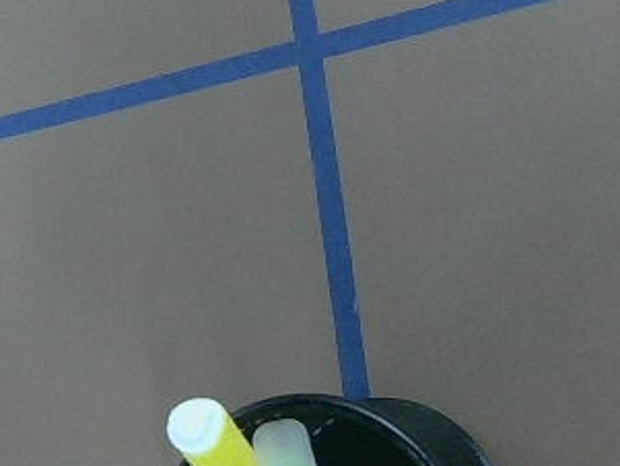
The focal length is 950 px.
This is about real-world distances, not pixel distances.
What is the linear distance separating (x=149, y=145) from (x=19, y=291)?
0.276 feet

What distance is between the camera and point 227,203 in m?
0.376

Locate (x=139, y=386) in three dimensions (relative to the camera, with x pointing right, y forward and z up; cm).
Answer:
(-6.8, 37.7, -6.1)

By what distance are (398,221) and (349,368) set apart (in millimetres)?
57

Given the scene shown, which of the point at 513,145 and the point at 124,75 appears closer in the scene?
the point at 513,145

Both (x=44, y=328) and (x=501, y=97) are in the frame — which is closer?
(x=501, y=97)

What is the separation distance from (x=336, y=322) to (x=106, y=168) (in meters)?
0.119

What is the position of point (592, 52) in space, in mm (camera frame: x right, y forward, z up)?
(100, 342, 64)

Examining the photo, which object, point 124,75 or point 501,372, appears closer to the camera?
point 501,372

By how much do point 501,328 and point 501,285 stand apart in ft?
0.050

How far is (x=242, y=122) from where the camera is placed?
0.378m

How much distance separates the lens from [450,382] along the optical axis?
0.341 m

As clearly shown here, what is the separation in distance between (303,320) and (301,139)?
0.070 metres

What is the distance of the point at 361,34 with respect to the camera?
368mm

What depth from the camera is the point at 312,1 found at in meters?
0.376

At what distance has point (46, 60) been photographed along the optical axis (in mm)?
410

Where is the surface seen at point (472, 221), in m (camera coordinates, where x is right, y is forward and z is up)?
(0.058, 0.347, 0.004)

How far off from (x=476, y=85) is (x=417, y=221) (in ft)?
0.179

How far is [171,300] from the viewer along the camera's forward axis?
377 millimetres

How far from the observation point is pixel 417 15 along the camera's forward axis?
36.3 cm

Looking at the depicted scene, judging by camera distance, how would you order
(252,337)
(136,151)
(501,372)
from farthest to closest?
1. (136,151)
2. (252,337)
3. (501,372)

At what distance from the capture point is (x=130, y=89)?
395 millimetres

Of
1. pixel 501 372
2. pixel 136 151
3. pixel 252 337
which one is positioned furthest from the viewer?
pixel 136 151
